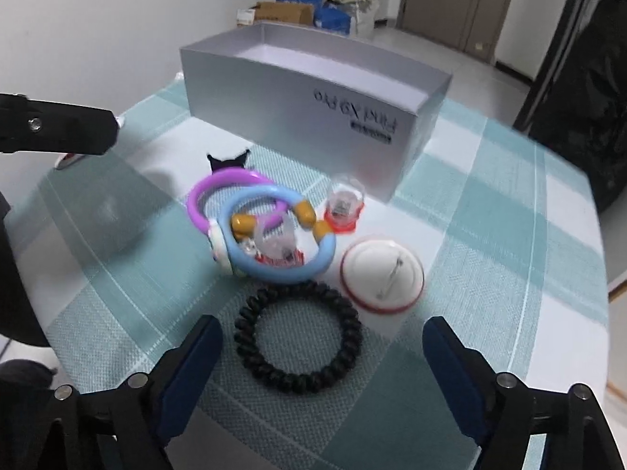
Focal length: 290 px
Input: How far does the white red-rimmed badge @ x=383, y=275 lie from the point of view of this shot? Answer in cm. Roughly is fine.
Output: Around 14 centimeters.
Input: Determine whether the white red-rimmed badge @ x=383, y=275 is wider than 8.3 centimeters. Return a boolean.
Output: False
